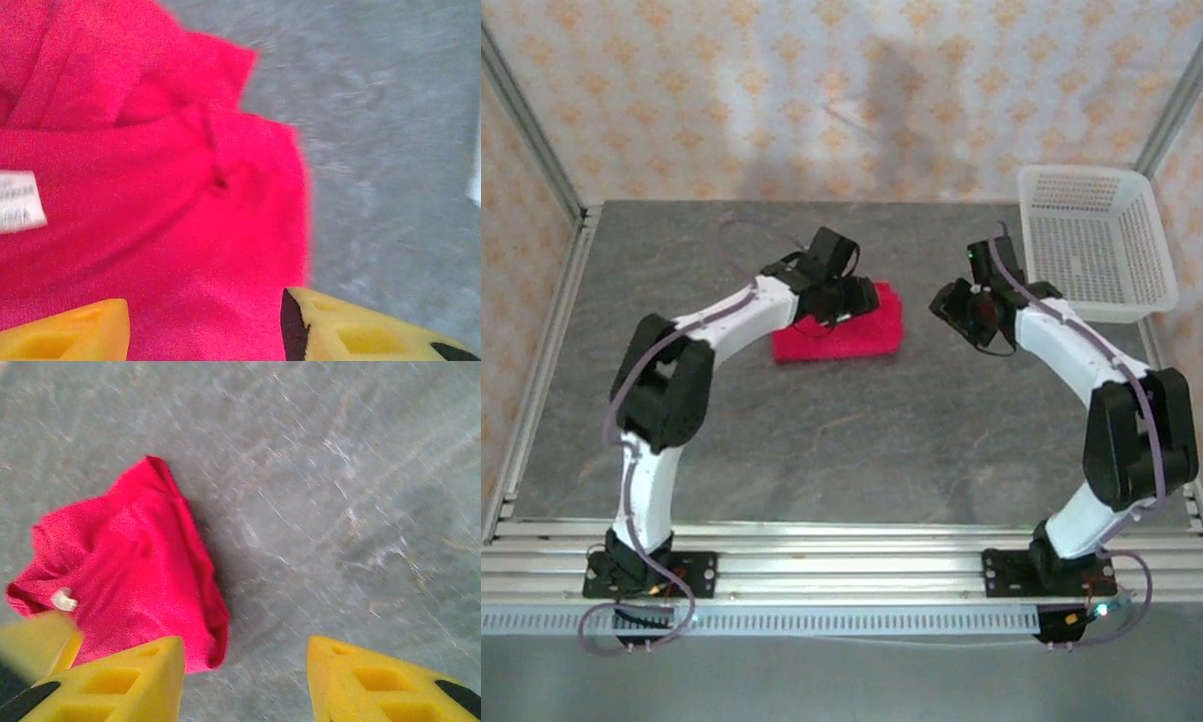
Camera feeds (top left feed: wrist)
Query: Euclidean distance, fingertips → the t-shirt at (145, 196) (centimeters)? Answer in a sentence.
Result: The gap is 6.5 cm.
